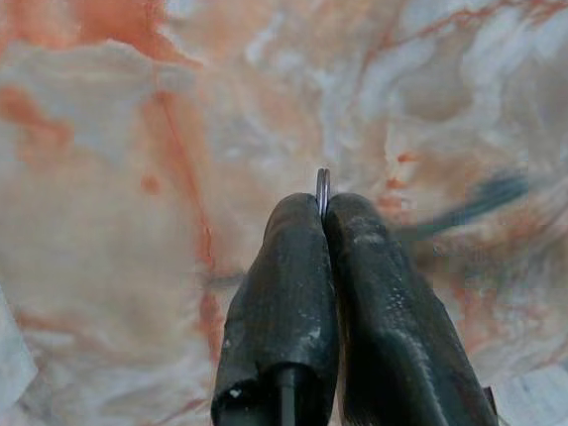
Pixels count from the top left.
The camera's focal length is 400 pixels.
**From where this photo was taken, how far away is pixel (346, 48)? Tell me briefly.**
It's about 0.229 m away.

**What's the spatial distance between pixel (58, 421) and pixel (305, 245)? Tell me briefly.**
Best guess: 0.354 m.

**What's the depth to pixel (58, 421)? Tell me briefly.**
Approximately 0.320 m.

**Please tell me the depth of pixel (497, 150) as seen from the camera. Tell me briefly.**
0.335 m from the camera.

